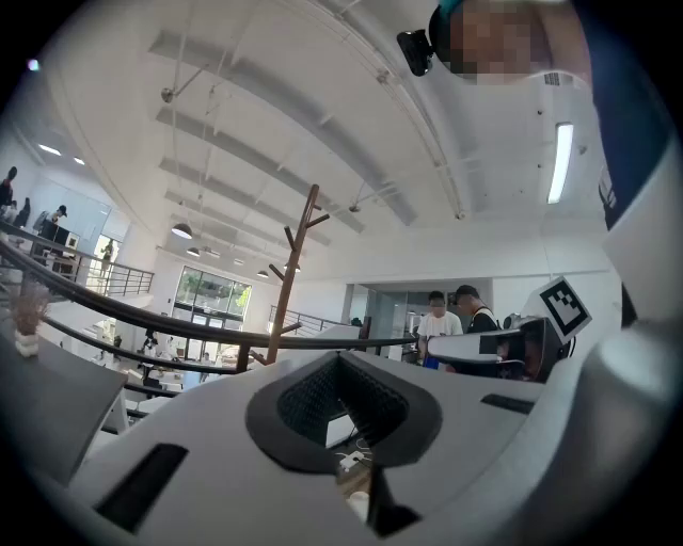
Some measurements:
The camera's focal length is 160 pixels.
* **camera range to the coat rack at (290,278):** 53 centimetres.
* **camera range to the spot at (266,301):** 653 centimetres.
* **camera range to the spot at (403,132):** 175 centimetres.
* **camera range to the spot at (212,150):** 232 centimetres.
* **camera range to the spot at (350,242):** 506 centimetres.
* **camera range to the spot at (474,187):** 204 centimetres.
